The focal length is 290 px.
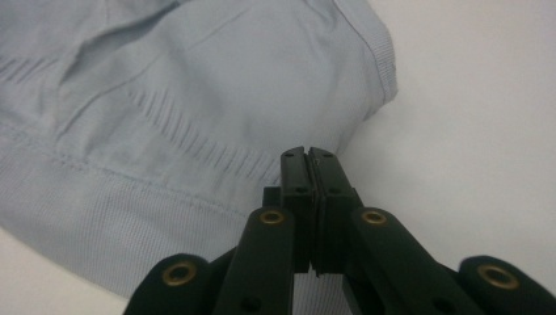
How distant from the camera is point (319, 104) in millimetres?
140

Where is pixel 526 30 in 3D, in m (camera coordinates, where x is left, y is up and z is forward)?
(-0.193, 0.098, 0.220)

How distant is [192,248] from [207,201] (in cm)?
1.8

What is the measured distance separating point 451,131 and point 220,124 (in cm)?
14.1

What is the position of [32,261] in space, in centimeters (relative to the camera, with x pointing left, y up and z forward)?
(12.3, -5.2, 14.2)

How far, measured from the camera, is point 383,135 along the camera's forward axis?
0.577 ft

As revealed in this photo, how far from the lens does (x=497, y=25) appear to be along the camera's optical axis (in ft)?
0.730

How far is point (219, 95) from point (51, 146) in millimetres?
84

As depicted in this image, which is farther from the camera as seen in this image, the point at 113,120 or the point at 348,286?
the point at 113,120

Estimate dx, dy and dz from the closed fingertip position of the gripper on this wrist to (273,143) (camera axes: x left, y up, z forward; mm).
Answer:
(11, 13, 19)

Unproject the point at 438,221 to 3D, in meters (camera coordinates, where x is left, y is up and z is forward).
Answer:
(-0.086, -0.034, 0.151)

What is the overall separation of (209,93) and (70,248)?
9.3cm

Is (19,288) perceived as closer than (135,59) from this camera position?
Yes

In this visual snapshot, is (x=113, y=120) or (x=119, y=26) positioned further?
(x=119, y=26)

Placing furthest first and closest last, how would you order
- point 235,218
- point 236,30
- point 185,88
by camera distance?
point 236,30 → point 185,88 → point 235,218

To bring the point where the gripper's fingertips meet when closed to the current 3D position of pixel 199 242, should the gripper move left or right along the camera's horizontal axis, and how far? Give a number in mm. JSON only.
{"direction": "left", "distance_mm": 37}

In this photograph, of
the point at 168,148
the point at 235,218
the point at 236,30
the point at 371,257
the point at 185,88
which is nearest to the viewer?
the point at 371,257

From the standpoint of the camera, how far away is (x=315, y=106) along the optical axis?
0.140 meters

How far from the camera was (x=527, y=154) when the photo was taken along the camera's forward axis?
169mm

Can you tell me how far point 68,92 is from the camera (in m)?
0.159

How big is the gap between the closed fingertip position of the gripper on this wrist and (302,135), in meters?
0.025

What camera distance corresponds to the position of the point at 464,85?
19.4 centimetres

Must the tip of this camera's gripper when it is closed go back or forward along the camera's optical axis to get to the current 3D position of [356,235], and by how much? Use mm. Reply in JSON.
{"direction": "back", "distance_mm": 45}

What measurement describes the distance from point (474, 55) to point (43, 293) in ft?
0.983

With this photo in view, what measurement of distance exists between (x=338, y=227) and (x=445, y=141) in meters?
0.135

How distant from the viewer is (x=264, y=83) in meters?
0.155

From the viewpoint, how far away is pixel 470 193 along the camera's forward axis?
0.158 meters
